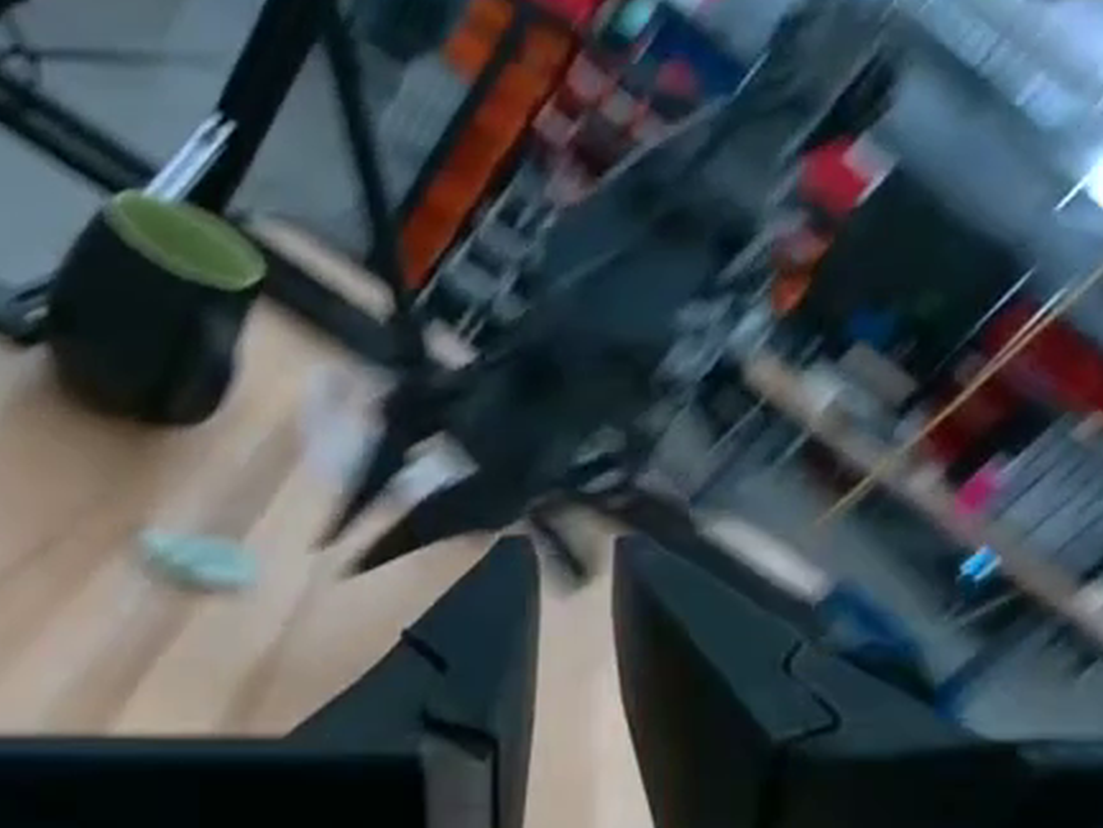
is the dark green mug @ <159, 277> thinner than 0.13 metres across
yes
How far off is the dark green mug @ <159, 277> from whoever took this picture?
425 millimetres
